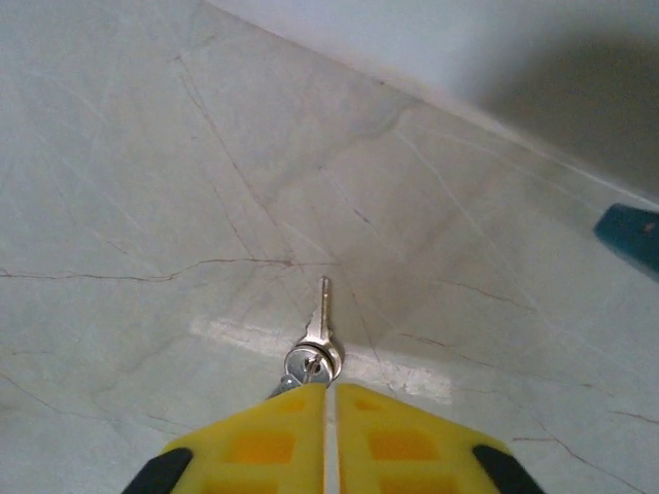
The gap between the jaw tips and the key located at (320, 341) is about 2.0 centimetres.
